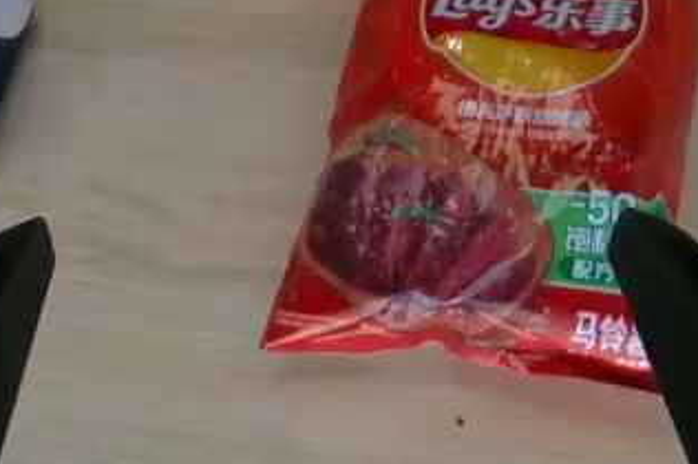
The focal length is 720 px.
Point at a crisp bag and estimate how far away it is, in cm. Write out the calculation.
Location: (529, 51)
Edges: (341, 85), (682, 145)
Size in the image = √((682 - 341)² + (145 - 85)²) = 346 px
Actual size ≈ 13.5 cm
Distance from the camera = focal length · actual size / size in the image = 720 · 13.5 / 346 = 28.1 cm
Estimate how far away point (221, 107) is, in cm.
37.7
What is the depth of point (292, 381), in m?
0.333
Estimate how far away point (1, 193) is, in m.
0.372
